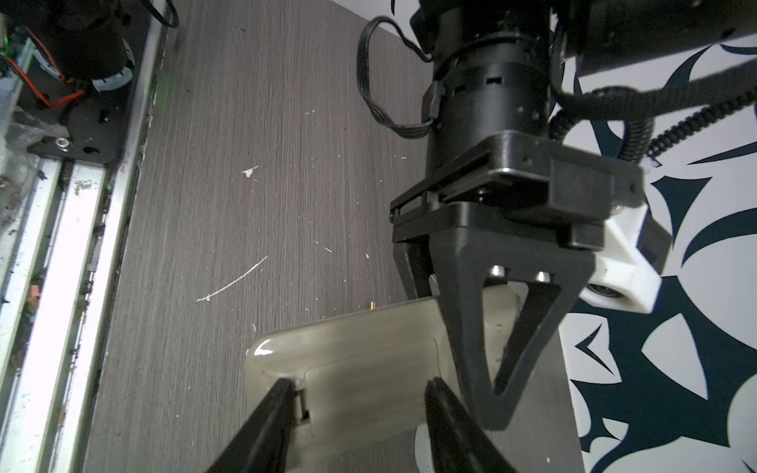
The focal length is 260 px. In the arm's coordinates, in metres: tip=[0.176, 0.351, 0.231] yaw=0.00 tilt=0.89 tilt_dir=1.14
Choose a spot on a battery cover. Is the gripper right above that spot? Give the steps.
Battery cover: pixel (368, 380)
Spot straight below the gripper: (349, 387)
Error right in the image ≈ 0.008 m
Error up in the image ≈ 0.002 m
Image right, in the arm's axes = (cos(yaw), sin(yaw)) = (cos(0.00), sin(0.00)) = (1.000, 0.000)
Image up, in the arm's axes = (-sin(yaw), cos(yaw)) = (0.000, 1.000)
Move = error right × image right + error up × image up = 0.008 × (1.000, 0.000) + 0.002 × (0.000, 1.000) = (0.008, 0.002) m
Goal = tip + move = (0.176, 0.351) + (0.008, 0.002) = (0.184, 0.353) m
Distance to move = √(0.008² + 0.002²) = 0.008 m
Lined up (within 0.02 m)? 0.008 < 0.02, so yes
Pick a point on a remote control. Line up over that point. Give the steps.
Remote control: pixel (360, 347)
Spot straight below the gripper: (349, 387)
Error right in the image ≈ 0.005 m
Error up in the image ≈ 0.013 m
Image right, in the arm's axes = (cos(yaw), sin(yaw)) = (cos(0.00), sin(0.00)) = (1.000, 0.000)
Image up, in the arm's axes = (-sin(yaw), cos(yaw)) = (0.000, 1.000)
Move = error right × image right + error up × image up = 0.005 × (1.000, 0.000) + 0.013 × (0.000, 1.000) = (0.005, 0.013) m
Goal = tip + move = (0.176, 0.351) + (0.005, 0.013) = (0.181, 0.364) m
Distance to move = √(0.005² + 0.013²) = 0.014 m
Lined up already (within 0.02 m)? 0.014 < 0.02, so yes
